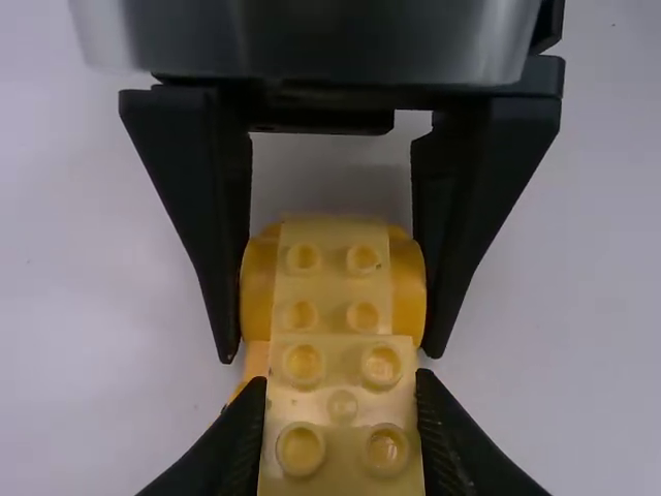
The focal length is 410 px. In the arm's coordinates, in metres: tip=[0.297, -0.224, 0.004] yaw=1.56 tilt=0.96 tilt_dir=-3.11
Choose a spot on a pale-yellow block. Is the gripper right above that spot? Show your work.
Pale-yellow block: pixel (341, 445)
Going straight down, the gripper lands at: (341, 398)
Error right in the picture: about 0.000 m
Error up in the picture: about -0.010 m
Picture right, in the arm's axes = (cos(yaw), sin(yaw)) = (cos(1.56), sin(1.56)) = (0.011, 1.000)
Picture up, in the arm's axes = (-sin(yaw), cos(yaw)) = (-1.000, 0.011)
Move = error right * picture right + error up * picture up = 0.000 * (0.011, 1.000) + (-0.010) * (-1.000, 0.011) = (0.010, 0.000) m
New position = tip + move = (0.297, -0.224) + (0.010, 0.000) = (0.307, -0.224) m
Length of the move = sqrt(0.010^2 + 0.000^2) = 0.010 m
Lined up (within 0.02 m)? 0.010 < 0.02, so yes
